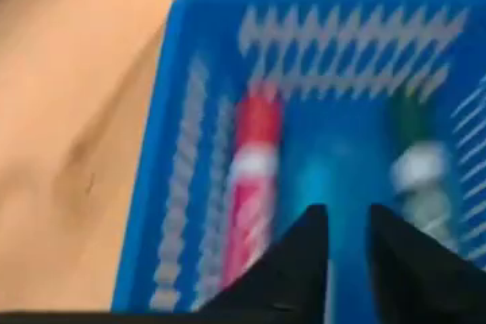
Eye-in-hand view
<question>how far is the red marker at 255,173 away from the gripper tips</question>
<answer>58 mm.</answer>
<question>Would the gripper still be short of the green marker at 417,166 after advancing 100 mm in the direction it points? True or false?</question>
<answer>False.</answer>
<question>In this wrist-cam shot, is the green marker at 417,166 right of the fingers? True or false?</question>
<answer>True.</answer>
